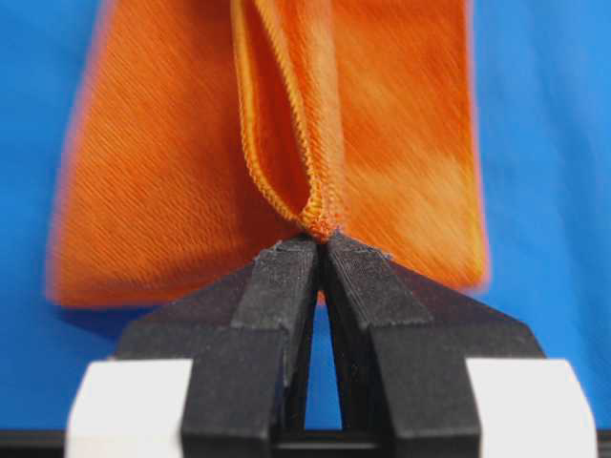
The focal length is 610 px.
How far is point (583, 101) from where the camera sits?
0.233 metres

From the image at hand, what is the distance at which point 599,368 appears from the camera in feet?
0.643

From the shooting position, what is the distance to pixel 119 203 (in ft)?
0.636

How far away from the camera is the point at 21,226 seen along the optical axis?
218mm

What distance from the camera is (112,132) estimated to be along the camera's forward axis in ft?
0.655

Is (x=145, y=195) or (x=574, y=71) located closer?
(x=145, y=195)

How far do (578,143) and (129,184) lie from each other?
16.3cm

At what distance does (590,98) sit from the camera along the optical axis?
23.3 cm

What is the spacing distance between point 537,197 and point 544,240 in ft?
0.055

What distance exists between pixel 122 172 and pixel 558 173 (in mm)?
154

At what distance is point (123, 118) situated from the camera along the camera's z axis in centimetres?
20.0

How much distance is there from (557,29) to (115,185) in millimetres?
181

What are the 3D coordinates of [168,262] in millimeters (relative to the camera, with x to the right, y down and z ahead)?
(-39, 12, 188)

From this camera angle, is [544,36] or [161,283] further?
[544,36]

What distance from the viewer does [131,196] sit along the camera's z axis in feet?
0.635

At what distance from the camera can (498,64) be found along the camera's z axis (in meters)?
0.237

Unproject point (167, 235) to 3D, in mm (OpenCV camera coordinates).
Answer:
(-40, 3, 189)

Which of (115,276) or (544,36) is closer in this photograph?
(115,276)

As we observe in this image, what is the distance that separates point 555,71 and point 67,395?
0.704 ft

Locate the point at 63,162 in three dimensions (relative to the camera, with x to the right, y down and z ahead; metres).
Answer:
(-0.086, -0.023, 0.227)

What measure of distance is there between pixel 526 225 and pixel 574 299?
29 mm
